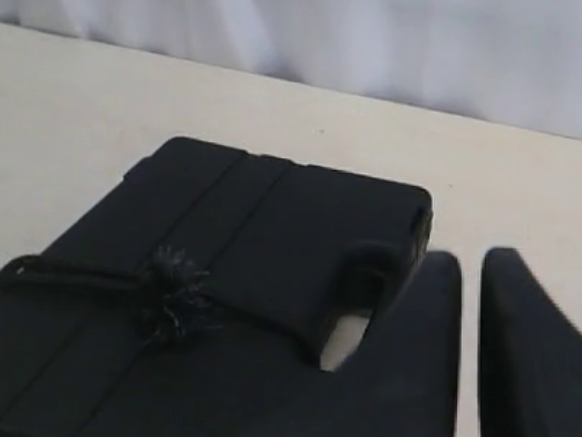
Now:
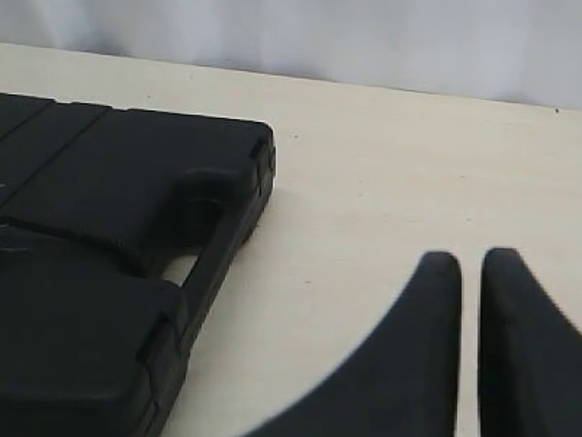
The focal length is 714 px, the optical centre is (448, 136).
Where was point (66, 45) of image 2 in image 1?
[251, 68]
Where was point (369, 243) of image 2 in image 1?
hidden
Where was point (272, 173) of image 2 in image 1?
[427, 238]
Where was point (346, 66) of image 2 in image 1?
[501, 106]
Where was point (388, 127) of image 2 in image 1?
[537, 178]
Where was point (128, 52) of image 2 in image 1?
[304, 79]
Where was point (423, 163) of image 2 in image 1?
[570, 225]
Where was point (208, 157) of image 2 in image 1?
[374, 228]
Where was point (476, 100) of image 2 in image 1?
out of view
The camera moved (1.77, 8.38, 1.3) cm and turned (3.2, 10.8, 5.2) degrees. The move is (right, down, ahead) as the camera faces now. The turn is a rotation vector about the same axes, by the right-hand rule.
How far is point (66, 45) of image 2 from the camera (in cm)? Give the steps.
Match in image 1: (251, 68)
Lens distortion: small
With the camera's turn undone = (251, 68) rotated by (-3.2, -10.8, -5.2) degrees = (93, 130)
Disparity in y = 130 − 45 = 85 px
Pixels from centre = 130 − 136 = -6 px
Depth = (focal length × move down − pixels from centre × move ahead) / disparity = (714 × 8.38 − (-6) × 1.3) / 85 = (5983.32 − (-7.8)) / 85 = 5991.12 / 85 = 70.5 cm
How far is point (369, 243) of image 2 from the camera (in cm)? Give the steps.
Match in image 1: hidden, so can't triangulate
Depth ≈ 49.3 cm
